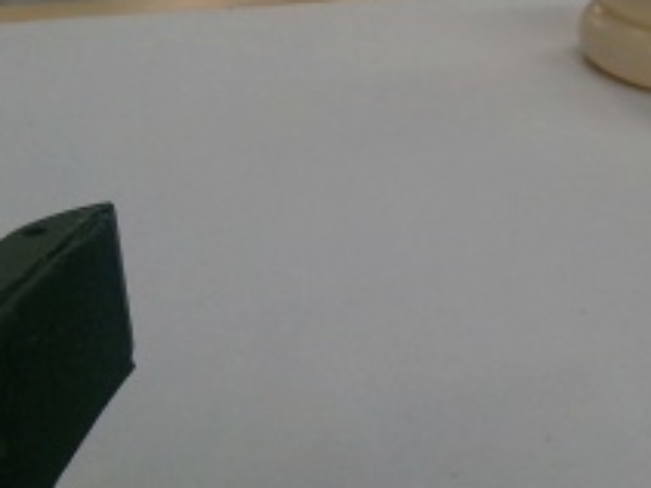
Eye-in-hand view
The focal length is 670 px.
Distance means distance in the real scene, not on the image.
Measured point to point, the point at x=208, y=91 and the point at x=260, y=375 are 19 cm apart.
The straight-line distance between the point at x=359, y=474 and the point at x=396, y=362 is 4 cm.
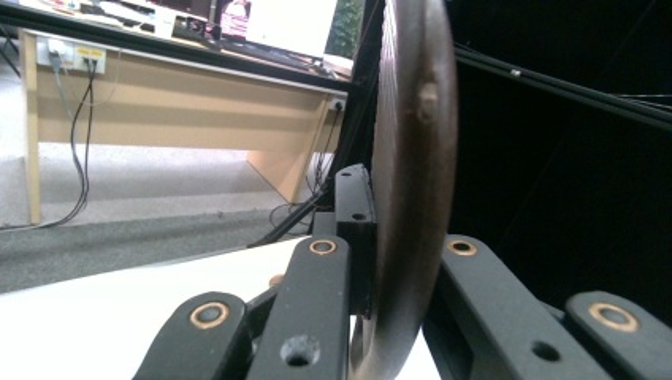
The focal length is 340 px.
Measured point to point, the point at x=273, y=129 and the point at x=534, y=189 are 116 cm apart.
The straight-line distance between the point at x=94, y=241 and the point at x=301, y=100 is 107 cm.
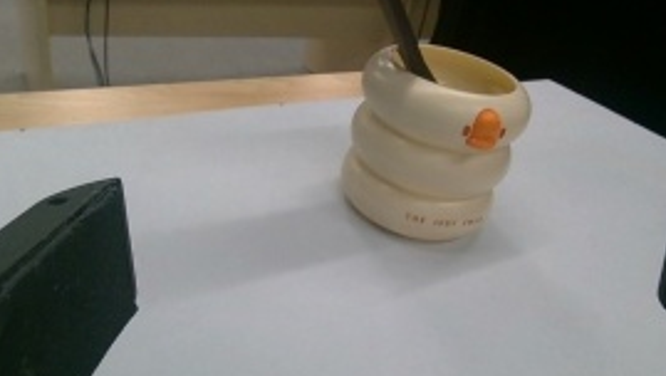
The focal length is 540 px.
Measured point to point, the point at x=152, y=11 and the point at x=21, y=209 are 135 cm apart.
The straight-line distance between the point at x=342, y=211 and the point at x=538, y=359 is 14 cm.
